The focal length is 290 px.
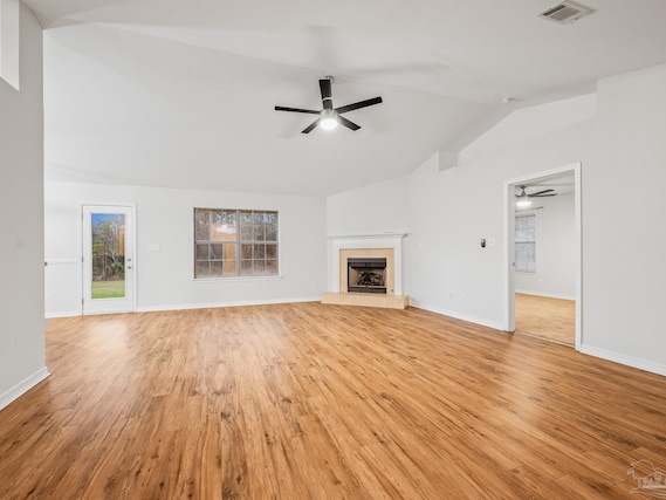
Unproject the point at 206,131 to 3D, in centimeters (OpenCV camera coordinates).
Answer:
(-180, -167, 406)

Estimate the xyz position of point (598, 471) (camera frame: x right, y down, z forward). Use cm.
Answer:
(132, 111, 154)

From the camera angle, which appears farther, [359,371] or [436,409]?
[359,371]

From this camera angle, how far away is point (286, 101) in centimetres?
361

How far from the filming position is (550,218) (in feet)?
24.4

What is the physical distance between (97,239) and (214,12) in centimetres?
479

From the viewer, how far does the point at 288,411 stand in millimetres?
2021

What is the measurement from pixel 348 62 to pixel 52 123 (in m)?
3.73

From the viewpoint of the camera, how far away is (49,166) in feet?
14.5

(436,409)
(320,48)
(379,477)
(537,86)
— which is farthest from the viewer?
(537,86)

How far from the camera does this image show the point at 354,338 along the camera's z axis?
374 centimetres

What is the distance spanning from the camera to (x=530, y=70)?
9.90 feet

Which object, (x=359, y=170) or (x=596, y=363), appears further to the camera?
(x=359, y=170)

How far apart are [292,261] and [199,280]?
195cm

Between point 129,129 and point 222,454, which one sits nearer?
point 222,454

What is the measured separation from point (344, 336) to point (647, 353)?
2938 millimetres

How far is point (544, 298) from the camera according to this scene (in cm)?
712

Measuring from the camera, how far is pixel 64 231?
4943mm

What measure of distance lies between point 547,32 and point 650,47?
93 cm

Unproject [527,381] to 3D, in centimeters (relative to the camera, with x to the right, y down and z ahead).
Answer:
(164, 112, 259)

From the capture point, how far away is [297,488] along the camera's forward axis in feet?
4.43

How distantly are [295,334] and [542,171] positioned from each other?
372 cm

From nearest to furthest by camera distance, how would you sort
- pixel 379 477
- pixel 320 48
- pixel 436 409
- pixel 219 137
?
pixel 379 477
pixel 436 409
pixel 320 48
pixel 219 137
